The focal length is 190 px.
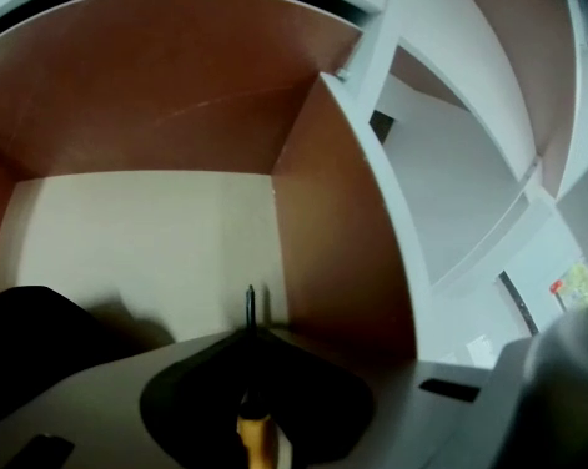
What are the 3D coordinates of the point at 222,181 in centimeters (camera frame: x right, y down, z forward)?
(-5.9, -4.6, 15.1)

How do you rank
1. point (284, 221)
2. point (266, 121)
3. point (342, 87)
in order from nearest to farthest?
point (342, 87)
point (266, 121)
point (284, 221)

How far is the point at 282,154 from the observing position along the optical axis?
0.470 feet

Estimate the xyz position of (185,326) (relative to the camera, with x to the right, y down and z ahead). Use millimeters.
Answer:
(-70, 62, 103)

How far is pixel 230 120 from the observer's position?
0.109 metres

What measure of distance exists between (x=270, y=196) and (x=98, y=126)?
144 millimetres

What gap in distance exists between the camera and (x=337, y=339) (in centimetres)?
8.4

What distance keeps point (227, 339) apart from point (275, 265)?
0.067 m

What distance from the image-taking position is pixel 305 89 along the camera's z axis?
0.321ft

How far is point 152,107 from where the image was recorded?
82mm

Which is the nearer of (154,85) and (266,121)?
(154,85)

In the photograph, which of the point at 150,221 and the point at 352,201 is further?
the point at 150,221

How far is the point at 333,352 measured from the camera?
79mm

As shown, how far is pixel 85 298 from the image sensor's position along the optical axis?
79mm

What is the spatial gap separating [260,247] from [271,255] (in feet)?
0.034

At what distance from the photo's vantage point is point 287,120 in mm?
118

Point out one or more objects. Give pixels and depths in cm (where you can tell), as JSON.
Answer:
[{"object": "screwdriver", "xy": [256, 458]}, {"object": "pale drawer floor", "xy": [141, 246], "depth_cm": 10.9}]

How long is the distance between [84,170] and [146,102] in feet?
0.342
